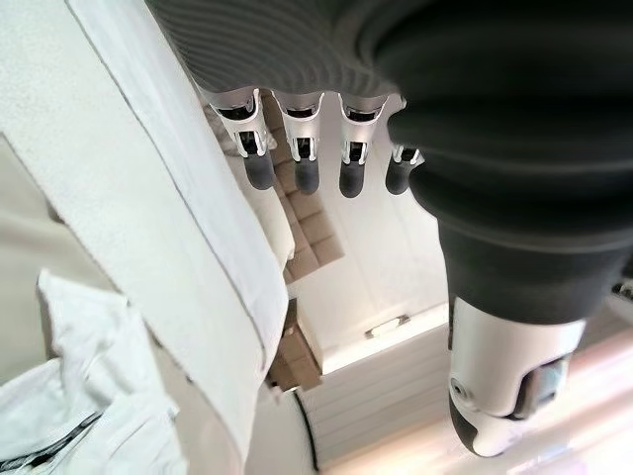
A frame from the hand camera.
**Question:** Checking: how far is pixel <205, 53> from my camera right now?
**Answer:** 3.1 in

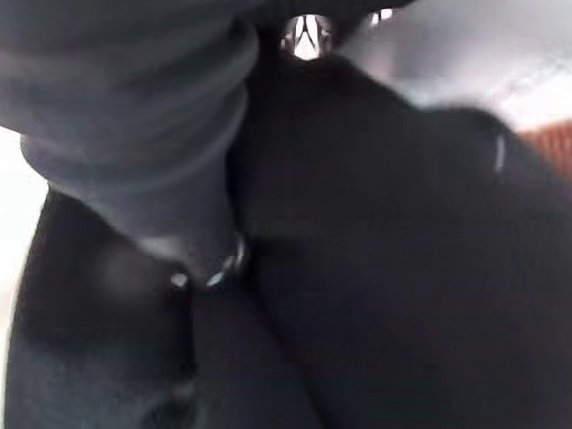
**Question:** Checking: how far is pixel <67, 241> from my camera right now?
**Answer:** 3.2 in

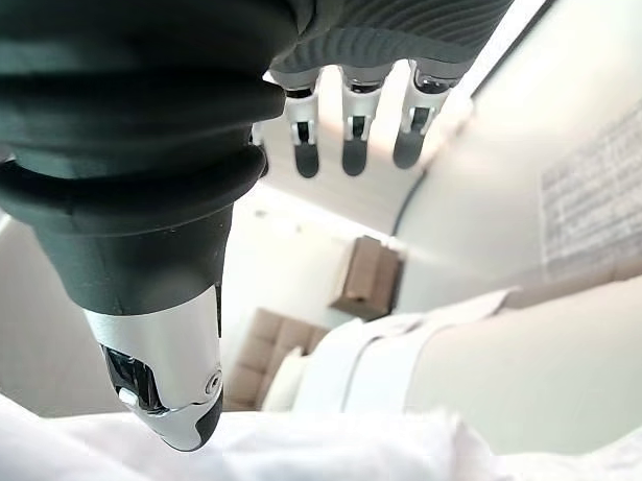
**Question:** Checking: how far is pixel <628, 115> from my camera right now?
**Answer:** 39.0 in

